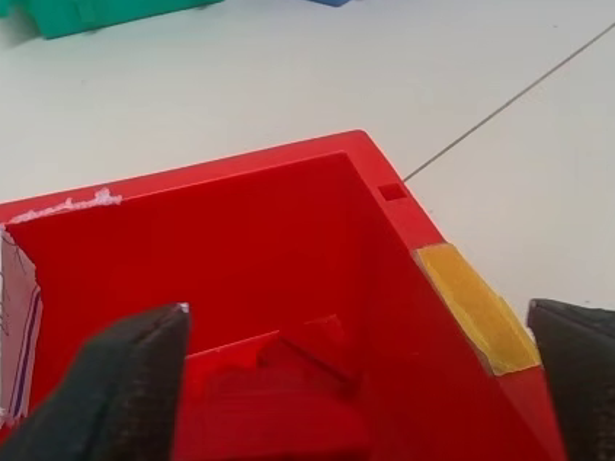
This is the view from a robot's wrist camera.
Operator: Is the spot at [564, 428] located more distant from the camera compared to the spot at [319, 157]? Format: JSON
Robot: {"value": false}
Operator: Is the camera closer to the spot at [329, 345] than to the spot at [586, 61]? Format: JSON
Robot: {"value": true}
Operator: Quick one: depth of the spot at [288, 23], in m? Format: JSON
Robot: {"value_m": 0.434}
